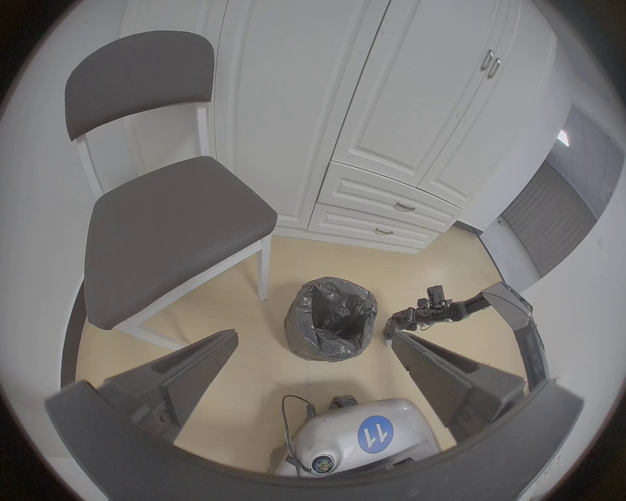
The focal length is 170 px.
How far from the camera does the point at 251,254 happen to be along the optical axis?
35.5cm

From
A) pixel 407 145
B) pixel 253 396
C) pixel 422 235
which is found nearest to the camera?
pixel 253 396

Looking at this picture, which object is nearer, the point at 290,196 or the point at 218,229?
the point at 218,229

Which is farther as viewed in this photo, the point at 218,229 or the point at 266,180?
the point at 266,180

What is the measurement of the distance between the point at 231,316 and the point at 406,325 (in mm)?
672

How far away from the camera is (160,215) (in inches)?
9.89

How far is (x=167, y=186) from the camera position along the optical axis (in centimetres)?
30.1

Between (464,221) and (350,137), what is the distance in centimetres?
199.6

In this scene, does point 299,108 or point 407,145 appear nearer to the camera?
point 299,108

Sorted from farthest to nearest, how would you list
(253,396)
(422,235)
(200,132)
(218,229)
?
(422,235)
(253,396)
(200,132)
(218,229)

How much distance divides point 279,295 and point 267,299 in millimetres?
55

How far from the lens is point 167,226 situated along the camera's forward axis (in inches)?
9.51

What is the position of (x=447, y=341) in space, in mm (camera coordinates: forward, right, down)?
(710, 754, 509)

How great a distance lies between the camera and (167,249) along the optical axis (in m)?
0.220

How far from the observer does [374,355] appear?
0.611m

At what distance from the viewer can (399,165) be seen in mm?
557

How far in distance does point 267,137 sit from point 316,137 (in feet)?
0.514

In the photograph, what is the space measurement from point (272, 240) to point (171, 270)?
25.24 inches

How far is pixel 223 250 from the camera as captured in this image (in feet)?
0.840

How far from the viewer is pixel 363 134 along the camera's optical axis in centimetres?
47.3

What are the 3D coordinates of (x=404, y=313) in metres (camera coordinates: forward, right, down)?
(0.579, 0.356, 0.243)

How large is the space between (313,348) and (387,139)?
0.674 metres

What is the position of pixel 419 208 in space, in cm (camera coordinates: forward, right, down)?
(71.1, 51.0, -20.0)
